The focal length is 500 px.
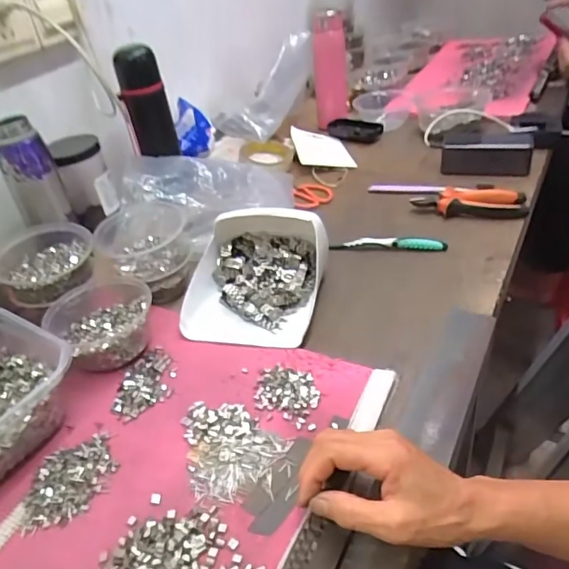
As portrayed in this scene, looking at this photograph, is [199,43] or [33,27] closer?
[33,27]

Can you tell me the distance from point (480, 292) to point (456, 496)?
11.47 inches

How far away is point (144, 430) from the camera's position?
465mm

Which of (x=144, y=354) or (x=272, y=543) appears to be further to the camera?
(x=144, y=354)

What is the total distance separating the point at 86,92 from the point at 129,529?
0.59 m

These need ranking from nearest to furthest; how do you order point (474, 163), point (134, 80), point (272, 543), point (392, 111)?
point (272, 543) → point (134, 80) → point (474, 163) → point (392, 111)

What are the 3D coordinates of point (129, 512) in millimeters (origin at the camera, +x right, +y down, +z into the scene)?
(-125, 184, 400)

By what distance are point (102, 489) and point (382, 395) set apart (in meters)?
0.26

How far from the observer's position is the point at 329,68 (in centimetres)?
108.4

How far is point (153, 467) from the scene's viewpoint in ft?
1.42

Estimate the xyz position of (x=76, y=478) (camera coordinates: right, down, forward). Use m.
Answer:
(-0.180, 0.167, 0.425)

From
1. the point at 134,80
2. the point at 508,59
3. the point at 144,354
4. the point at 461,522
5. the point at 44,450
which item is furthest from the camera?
the point at 508,59

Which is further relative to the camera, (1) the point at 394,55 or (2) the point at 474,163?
(1) the point at 394,55

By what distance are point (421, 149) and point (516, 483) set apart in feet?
2.14

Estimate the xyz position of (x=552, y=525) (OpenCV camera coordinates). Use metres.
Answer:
(0.178, 0.160, 0.339)

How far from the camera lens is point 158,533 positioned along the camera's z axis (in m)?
0.38

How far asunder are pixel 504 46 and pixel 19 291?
1.27 m

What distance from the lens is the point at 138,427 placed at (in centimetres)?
47.0

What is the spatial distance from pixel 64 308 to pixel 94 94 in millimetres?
333

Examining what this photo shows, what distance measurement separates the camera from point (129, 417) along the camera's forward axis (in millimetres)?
479

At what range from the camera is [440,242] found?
0.64m

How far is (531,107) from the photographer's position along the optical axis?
38.76 inches

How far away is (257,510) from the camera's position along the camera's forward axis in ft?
1.29
